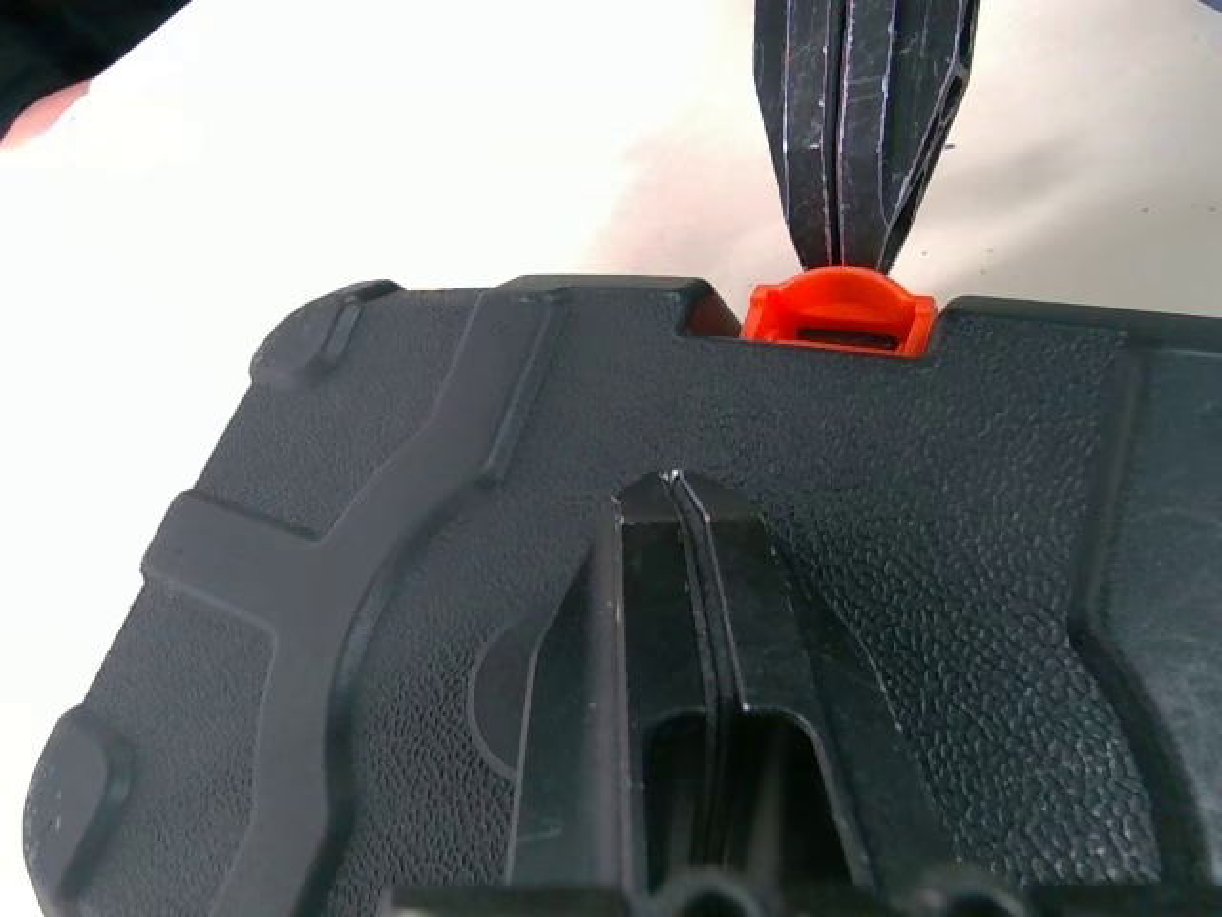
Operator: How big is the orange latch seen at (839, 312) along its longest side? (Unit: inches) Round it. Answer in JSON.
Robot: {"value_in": 1}
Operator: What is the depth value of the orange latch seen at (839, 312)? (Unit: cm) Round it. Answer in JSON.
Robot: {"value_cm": 11}
